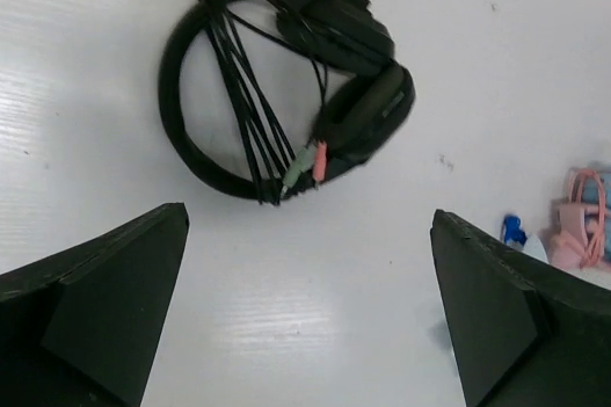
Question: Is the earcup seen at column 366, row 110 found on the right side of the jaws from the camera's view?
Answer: Yes.

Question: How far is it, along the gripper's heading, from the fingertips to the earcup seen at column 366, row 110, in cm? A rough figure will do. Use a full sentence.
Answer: The approach depth from the fingertips to the earcup seen at column 366, row 110 is about 16 cm.

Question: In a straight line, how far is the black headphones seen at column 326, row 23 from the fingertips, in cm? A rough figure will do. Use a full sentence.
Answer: From the fingertips, the distance to the black headphones seen at column 326, row 23 comes to 20 cm.

